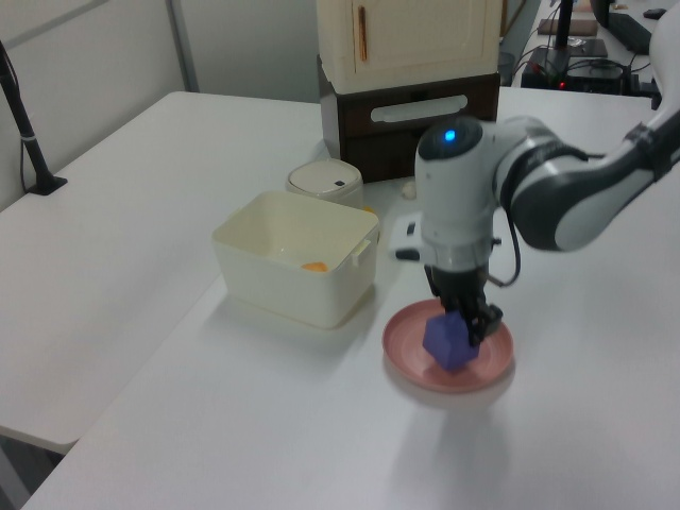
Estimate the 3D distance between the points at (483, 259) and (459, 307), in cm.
10.0
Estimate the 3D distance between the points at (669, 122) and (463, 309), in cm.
34.2
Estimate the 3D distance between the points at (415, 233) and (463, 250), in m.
0.069
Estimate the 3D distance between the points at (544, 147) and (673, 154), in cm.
12.7
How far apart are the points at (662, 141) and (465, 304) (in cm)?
31.7
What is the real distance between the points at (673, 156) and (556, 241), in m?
0.148
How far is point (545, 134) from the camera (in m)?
0.716
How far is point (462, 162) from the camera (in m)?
0.677
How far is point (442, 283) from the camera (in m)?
0.826
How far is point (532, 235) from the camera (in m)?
0.680
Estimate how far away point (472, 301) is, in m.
0.841
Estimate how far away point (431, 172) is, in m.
0.692
